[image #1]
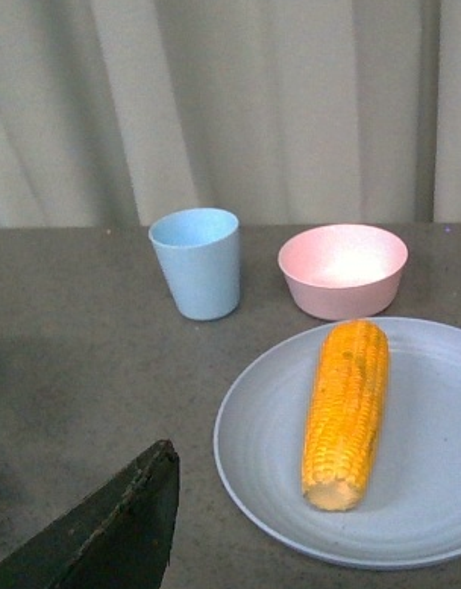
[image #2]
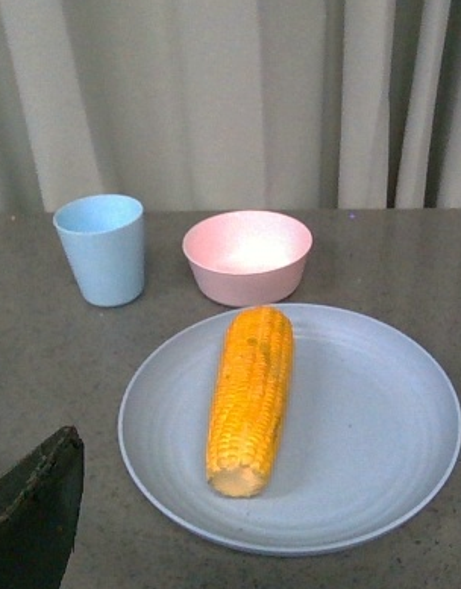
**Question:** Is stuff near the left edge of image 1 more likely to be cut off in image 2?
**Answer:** Yes

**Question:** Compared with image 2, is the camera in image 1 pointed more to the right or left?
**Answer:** Left

